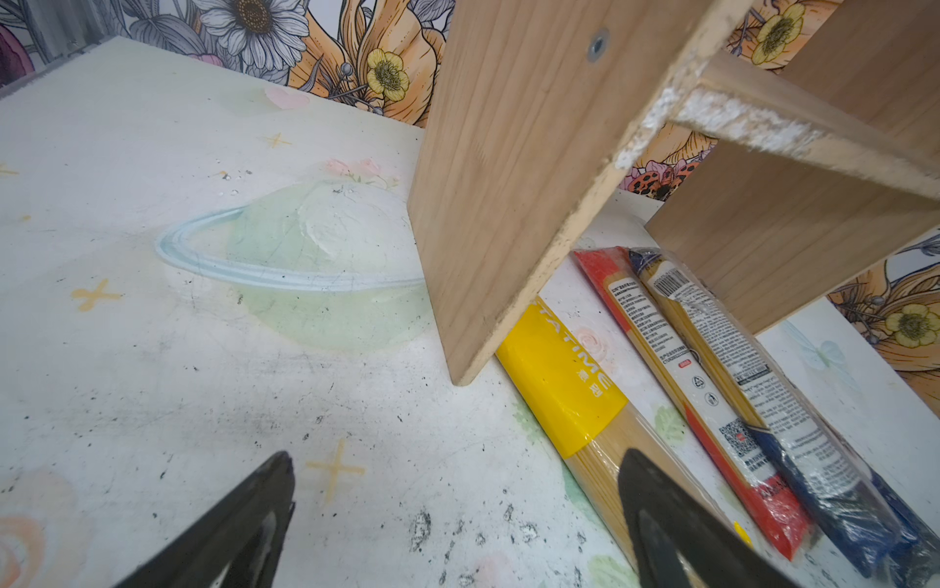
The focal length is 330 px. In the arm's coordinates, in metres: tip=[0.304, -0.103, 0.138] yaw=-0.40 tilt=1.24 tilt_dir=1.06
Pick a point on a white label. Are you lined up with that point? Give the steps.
White label: pixel (719, 419)
Spot straight below the gripper: (384, 545)
Offset right in the picture ≈ 0.271 m
Offset up in the picture ≈ 0.085 m
Picture right, in the arm's axes = (cos(yaw), sin(yaw)) = (cos(-0.40), sin(-0.40)) = (0.921, -0.389)
Picture up, in the arm's axes = (-sin(yaw), cos(yaw)) = (0.389, 0.921)
Move = offset right × picture right + offset up × picture up = 0.271 × (0.921, -0.389) + 0.085 × (0.389, 0.921) = (0.283, -0.027) m
Target = tip + move = (0.304, -0.103) + (0.283, -0.027) = (0.587, -0.130) m
Length of the move = √(0.283² + (-0.027)²) = 0.284 m
Lined up (within 0.02 m)? 0.284 ≥ 0.02, so no
